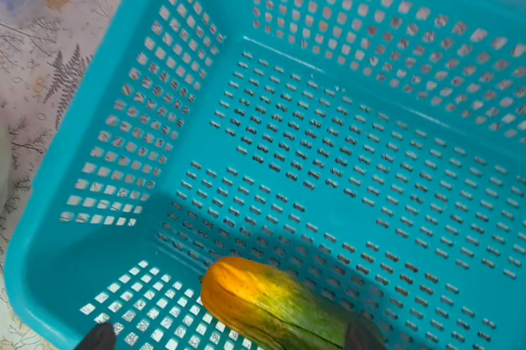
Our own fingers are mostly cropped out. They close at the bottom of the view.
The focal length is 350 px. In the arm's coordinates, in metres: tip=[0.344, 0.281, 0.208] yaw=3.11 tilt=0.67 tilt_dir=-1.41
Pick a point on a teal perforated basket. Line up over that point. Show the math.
Teal perforated basket: pixel (337, 114)
Going straight down, the gripper lands at: (260, 265)
Gap right in the image: about 0.063 m
Gap up in the image: about 0.108 m
Image right, in the arm's axes = (cos(yaw), sin(yaw)) = (cos(3.11), sin(3.11)) = (-1.000, 0.032)
Image up, in the arm's axes = (-sin(yaw), cos(yaw)) = (-0.032, -1.000)
Move = gap right * image right + gap up * image up = 0.063 * (-1.000, 0.032) + 0.108 * (-0.032, -1.000) = (-0.066, -0.106) m
New position = tip + move = (0.344, 0.281) + (-0.066, -0.106) = (0.278, 0.175) m
Length of the move = sqrt((-0.066)^2 + (-0.106)^2) = 0.125 m
Lined up already (within 0.02 m)? 0.125 >= 0.02, so no
